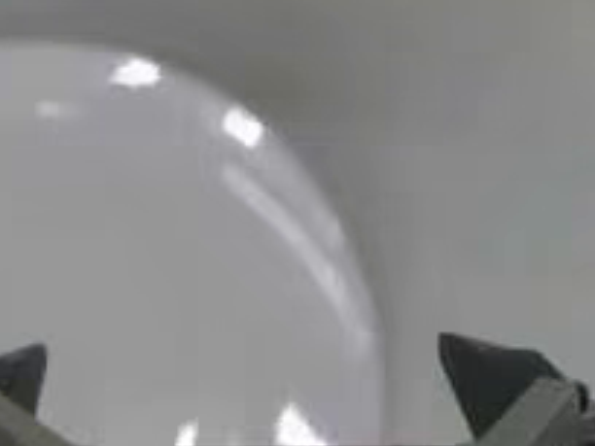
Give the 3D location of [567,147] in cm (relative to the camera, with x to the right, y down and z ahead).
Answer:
(13.8, -4.0, 51.1)

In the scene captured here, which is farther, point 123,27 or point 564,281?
point 564,281

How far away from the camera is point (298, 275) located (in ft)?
1.496

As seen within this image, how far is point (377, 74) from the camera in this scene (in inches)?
18.68

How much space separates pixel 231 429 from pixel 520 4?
0.256 meters

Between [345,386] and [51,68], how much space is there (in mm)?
202

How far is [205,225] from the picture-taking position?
444 mm

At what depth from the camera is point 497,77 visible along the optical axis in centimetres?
49.5

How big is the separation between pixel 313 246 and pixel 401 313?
6.7cm

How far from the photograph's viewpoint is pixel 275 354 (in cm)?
45.9

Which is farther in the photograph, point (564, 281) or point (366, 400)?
point (564, 281)

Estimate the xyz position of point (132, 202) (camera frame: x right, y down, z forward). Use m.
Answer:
(-0.076, -0.009, 0.433)

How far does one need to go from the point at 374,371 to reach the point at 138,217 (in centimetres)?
13.3

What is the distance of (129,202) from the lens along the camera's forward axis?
17.04 inches

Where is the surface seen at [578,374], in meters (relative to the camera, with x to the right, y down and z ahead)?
(0.145, 0.078, 0.526)

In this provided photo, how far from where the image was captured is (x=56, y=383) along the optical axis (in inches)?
17.09

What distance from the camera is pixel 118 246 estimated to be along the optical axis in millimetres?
434

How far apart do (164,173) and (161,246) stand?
1.33 inches

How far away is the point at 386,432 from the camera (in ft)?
1.619

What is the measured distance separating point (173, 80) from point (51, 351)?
0.134 meters
